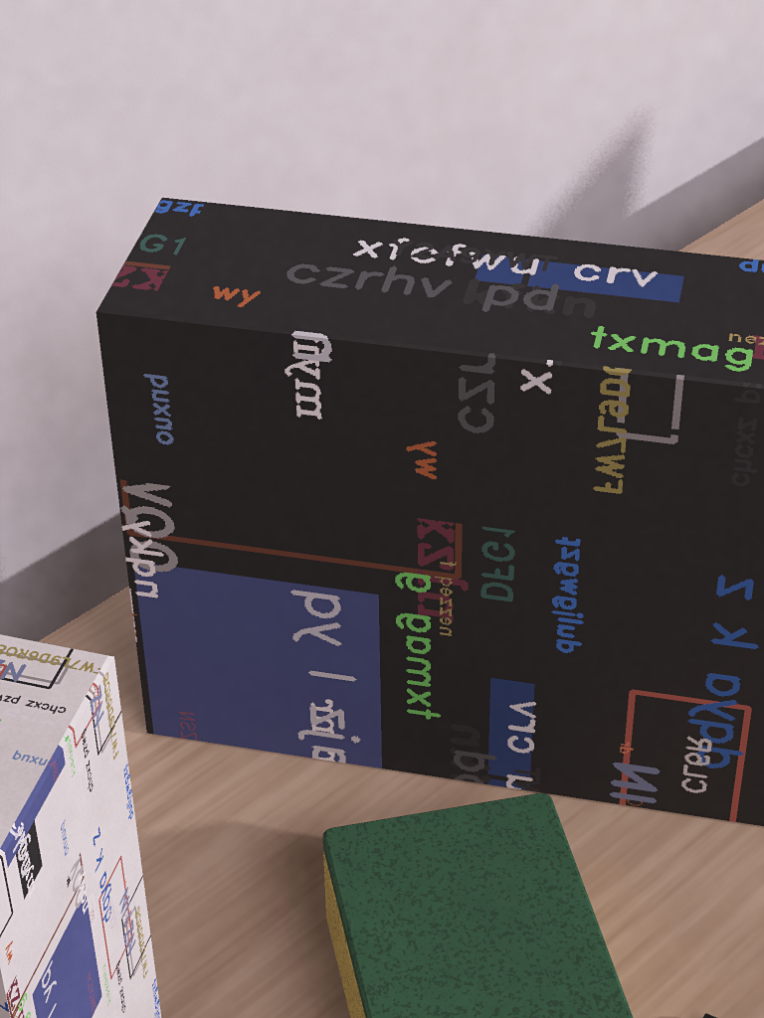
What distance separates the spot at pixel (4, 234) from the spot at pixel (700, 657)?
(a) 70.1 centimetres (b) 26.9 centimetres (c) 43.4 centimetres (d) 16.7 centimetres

(b) 26.9 centimetres

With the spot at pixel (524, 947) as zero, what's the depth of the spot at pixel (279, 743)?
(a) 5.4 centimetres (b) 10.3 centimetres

(b) 10.3 centimetres

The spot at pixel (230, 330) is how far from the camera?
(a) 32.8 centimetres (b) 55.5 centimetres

(b) 55.5 centimetres

